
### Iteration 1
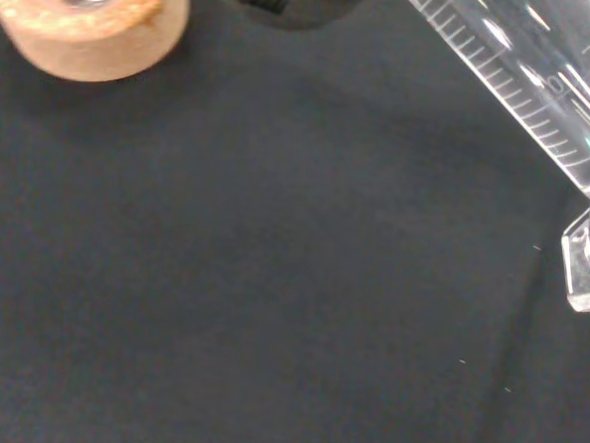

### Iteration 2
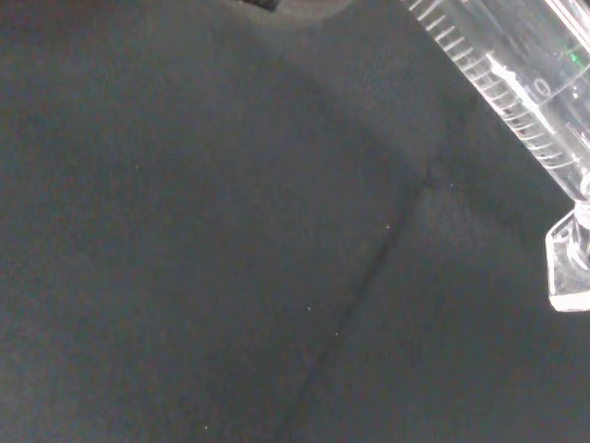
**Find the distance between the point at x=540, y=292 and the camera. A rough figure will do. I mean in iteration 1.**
24 centimetres

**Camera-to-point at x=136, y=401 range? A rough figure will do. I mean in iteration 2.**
26 centimetres

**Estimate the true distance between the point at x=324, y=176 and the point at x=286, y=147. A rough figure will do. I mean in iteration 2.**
2 centimetres

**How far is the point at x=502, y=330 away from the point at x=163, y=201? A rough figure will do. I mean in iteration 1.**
14 centimetres

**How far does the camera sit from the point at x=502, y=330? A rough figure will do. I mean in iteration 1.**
23 centimetres

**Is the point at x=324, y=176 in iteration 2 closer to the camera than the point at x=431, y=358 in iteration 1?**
No

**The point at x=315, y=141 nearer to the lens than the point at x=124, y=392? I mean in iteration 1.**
No

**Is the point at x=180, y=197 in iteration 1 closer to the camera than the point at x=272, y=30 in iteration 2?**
Yes

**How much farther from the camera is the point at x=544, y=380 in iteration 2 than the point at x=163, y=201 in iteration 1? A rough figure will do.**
8 centimetres

